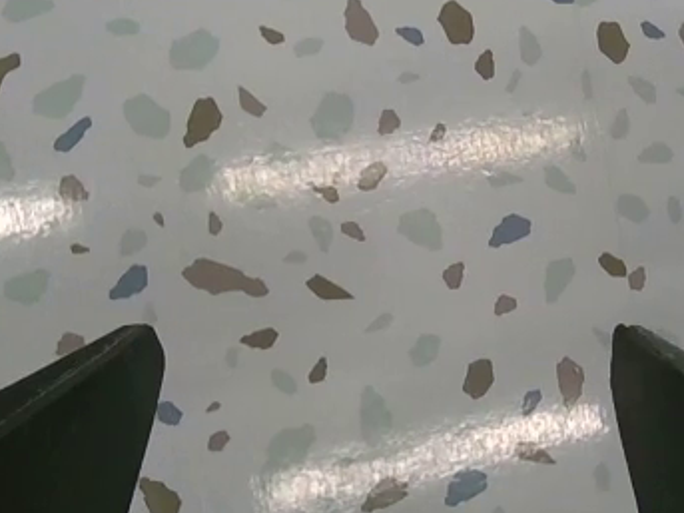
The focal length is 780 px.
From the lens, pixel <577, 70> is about 0.321 meters away.
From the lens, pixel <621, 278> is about 0.319 meters away.
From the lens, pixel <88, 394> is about 0.122 meters away.
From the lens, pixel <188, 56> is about 0.299 meters away.
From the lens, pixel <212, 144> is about 0.299 meters away.
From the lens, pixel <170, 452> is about 0.292 meters away.
